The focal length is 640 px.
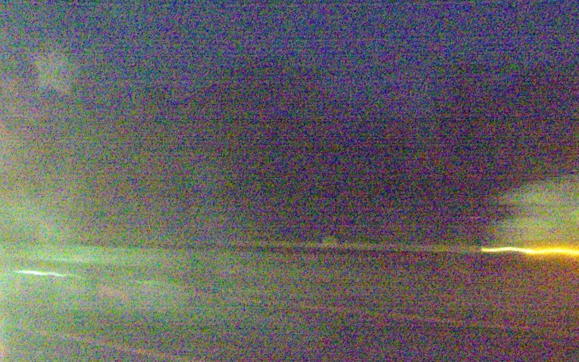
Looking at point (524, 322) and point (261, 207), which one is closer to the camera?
point (524, 322)

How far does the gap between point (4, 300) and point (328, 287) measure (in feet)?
19.1

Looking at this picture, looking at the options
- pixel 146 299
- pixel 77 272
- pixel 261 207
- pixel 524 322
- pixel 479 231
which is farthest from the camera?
pixel 261 207

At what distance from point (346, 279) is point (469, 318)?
2.37 metres

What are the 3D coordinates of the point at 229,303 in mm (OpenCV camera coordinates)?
(-1032, 2014, 10754)

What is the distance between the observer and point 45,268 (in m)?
16.4

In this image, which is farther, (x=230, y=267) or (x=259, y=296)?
(x=230, y=267)

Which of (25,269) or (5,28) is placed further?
(25,269)

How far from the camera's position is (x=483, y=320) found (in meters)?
9.33

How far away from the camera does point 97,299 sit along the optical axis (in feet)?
36.6

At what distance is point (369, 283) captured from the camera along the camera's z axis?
10749mm

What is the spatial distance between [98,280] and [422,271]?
8.02 metres

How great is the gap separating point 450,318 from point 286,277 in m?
3.43

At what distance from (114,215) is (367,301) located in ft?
188

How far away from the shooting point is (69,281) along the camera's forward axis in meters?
14.6

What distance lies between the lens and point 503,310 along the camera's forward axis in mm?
9342

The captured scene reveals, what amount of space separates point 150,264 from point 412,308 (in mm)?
6499

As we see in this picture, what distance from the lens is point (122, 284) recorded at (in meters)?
14.1

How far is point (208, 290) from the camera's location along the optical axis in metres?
12.6

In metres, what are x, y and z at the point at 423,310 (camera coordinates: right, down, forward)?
(2.03, 1.94, 9.91)

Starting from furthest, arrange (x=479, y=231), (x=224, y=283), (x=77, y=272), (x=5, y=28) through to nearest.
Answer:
(x=479, y=231) > (x=77, y=272) > (x=224, y=283) > (x=5, y=28)

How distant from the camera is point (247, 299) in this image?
11258 millimetres

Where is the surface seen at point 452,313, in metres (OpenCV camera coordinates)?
(2.40, 1.92, 9.69)
